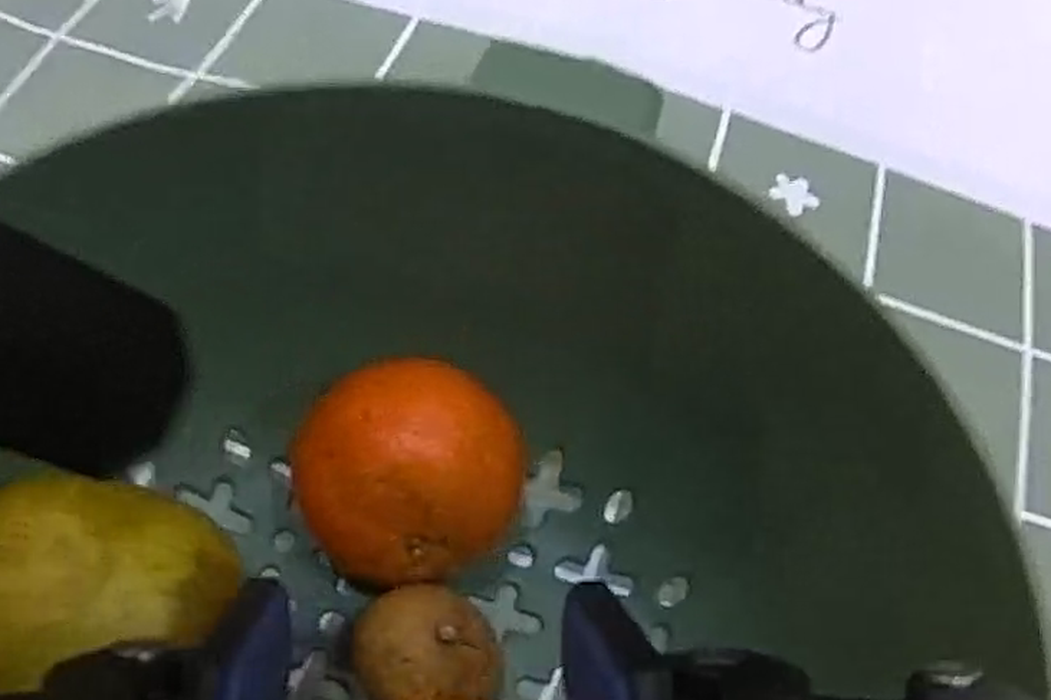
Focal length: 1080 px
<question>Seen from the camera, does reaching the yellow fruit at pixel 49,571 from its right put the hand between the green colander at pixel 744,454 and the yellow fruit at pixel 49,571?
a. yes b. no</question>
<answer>a</answer>
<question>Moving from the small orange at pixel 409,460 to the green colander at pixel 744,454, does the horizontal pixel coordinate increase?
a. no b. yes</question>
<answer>b</answer>
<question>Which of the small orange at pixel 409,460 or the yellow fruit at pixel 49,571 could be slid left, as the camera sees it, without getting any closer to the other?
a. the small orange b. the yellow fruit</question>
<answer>b</answer>
